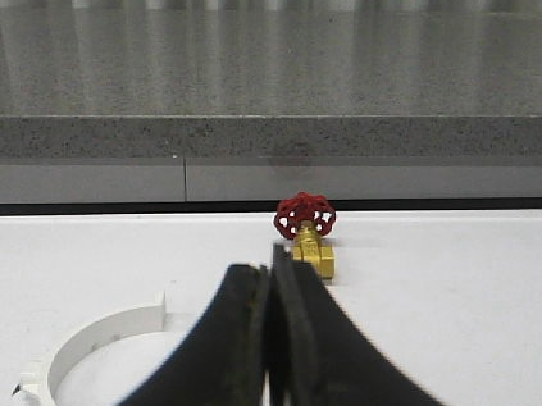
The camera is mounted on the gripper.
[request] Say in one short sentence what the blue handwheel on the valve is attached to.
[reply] The handwheel is red rather than blue, and it is attached to a brass-coloured valve body.
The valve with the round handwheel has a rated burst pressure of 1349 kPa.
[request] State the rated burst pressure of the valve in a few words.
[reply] 1349 kPa
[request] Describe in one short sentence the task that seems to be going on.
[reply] The gripper seems to be approaching a small valve on a white surface, perhaps to grasp or turn it.
[request] Is it more than 90 centimeters from the camera to the white bench at pixel (524, 315)? Answer yes or no.
[reply] no
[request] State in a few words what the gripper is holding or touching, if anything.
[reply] Nothing, as far as can be seen.
